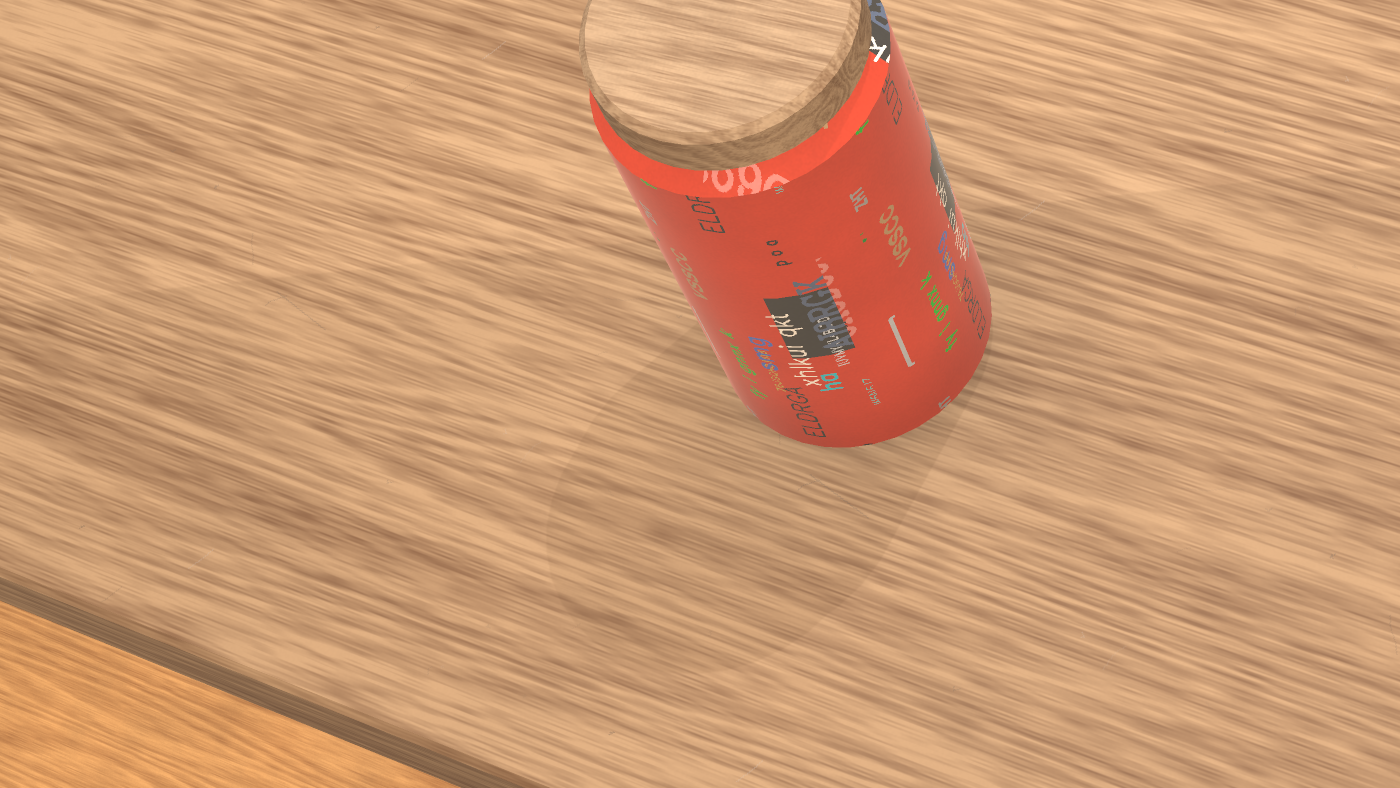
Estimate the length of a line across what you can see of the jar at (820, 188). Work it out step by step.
Actual span ≈ 7.0 cm
Opposite edges: (660, 249), (935, 145)
Span in the image = √((935 − 660)² + (249 − 145)²) = 294 px
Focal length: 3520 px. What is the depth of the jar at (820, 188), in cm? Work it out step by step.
Distance = focal length × actual span ÷ span in the image = 3520 × 7.0 ÷ 294 = 83.8 cm
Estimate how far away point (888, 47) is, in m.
0.800
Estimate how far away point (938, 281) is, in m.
0.858
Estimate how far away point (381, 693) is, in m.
0.904
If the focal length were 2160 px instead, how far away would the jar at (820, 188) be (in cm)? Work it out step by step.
Distance = focal length × actual span ÷ span in the image = 2160 × 7.0 ÷ 294 = 51.4 cm
